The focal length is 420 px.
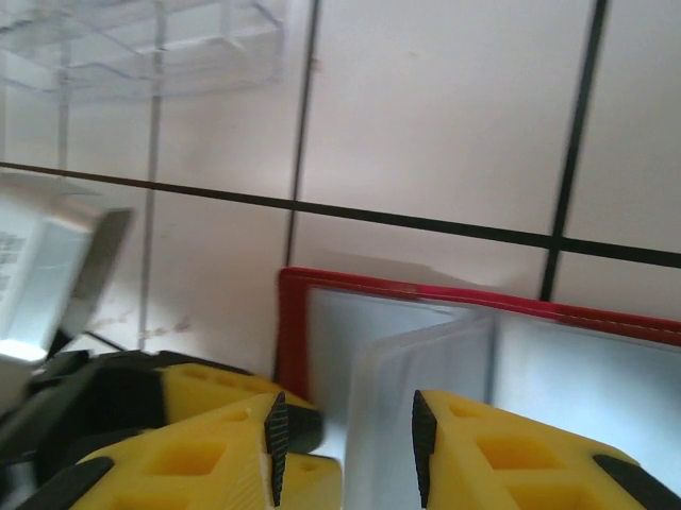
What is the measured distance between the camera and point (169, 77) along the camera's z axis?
0.700ft

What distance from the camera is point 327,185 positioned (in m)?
0.167

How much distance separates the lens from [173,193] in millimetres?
217

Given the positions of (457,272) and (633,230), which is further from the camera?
(457,272)

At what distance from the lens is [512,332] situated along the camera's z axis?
127 millimetres

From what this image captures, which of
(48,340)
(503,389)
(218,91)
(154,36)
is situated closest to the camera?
(48,340)

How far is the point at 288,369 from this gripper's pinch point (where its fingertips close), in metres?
0.087

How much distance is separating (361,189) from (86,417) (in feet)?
0.392

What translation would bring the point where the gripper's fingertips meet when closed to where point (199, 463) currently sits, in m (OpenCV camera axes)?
(-0.026, 0.001, -0.021)

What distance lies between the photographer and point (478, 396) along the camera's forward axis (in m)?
0.130

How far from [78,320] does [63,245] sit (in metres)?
0.035

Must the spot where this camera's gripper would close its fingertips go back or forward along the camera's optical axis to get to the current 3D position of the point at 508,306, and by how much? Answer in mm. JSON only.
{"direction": "forward", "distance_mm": 37}

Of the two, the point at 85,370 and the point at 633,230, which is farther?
the point at 85,370

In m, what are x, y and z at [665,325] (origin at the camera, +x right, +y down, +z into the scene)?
(0.086, 0.017, 0.110)

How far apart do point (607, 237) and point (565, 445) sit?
0.074 m

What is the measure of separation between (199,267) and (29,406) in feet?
0.324

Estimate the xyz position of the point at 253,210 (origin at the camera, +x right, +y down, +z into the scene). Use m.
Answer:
(-0.039, -0.022, 0.188)

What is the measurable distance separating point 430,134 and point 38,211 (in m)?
0.115

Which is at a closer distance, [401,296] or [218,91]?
[401,296]

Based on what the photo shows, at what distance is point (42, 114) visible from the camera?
29.0 cm

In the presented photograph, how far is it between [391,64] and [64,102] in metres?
0.235

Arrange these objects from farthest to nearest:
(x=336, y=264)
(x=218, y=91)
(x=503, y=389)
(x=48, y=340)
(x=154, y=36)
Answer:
(x=154, y=36)
(x=218, y=91)
(x=336, y=264)
(x=503, y=389)
(x=48, y=340)

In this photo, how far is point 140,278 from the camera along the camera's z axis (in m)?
0.237

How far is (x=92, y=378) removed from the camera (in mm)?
141

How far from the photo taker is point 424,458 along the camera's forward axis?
88 mm

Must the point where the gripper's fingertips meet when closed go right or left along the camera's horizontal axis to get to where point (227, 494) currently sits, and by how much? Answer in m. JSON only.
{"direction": "left", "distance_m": 0.017}

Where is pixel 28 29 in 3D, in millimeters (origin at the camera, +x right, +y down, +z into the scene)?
(-218, -161, 292)
